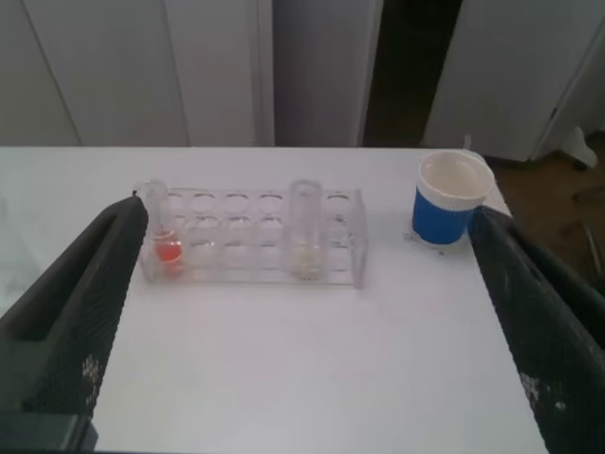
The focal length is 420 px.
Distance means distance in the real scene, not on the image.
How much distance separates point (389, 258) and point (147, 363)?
281 mm

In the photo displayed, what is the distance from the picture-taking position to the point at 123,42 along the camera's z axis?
1201mm

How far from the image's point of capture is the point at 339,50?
1.138 m

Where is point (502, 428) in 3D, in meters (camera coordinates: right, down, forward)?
(0.171, 0.172, 0.369)

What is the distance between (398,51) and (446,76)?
89.1 cm

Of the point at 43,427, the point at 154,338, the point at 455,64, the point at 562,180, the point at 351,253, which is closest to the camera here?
the point at 43,427

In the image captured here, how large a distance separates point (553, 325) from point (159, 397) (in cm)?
36.4

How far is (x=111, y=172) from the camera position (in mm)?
575

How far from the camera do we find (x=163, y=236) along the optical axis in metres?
0.434

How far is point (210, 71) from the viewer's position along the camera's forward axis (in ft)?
3.712

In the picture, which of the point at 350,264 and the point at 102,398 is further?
the point at 350,264

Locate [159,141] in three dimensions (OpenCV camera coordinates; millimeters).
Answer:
(-502, -299, 1455)

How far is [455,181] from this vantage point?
46.9cm

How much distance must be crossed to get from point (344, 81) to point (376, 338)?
0.919 metres

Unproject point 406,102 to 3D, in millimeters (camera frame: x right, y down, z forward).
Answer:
(474, -574, 1996)

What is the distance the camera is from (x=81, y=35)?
1186mm

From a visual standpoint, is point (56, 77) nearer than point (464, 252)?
No

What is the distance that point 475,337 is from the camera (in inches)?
16.78

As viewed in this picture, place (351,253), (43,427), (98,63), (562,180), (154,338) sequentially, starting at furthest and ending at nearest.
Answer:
(562,180) > (98,63) > (351,253) > (154,338) > (43,427)

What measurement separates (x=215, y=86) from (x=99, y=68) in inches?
16.27

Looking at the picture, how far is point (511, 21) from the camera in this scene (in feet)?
4.373

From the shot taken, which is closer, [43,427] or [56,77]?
[43,427]

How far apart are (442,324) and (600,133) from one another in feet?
5.968
